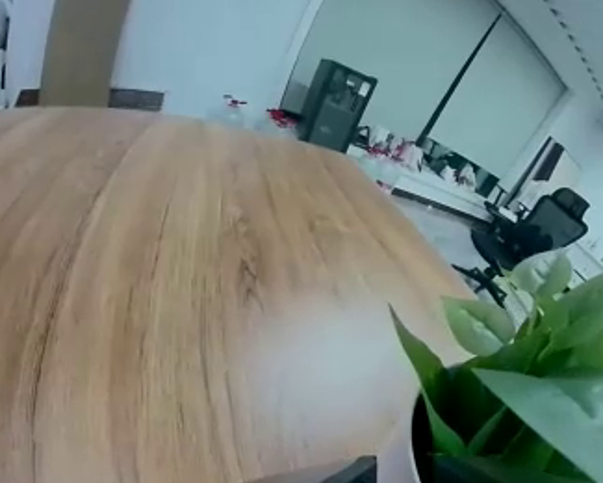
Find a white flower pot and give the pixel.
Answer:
(403, 480)

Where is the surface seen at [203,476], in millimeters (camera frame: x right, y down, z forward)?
(-74, 138, 142)

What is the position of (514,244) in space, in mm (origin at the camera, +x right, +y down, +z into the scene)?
(1813, -74, 1993)

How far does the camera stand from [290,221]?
440mm

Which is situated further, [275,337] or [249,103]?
[249,103]

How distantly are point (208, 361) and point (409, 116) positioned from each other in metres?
3.613

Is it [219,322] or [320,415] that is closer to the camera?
[320,415]

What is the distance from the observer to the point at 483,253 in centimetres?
178.8

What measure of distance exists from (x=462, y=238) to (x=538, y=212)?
1.240 metres

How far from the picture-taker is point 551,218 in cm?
176.8

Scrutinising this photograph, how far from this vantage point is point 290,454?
6.42 inches

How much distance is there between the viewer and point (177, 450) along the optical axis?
6.04 inches

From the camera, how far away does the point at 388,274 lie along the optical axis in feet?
1.295

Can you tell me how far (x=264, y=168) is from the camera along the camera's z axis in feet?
1.958

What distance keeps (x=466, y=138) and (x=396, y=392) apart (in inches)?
163.27

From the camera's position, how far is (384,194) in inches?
27.80

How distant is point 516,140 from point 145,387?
16.242ft

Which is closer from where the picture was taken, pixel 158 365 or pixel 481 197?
pixel 158 365
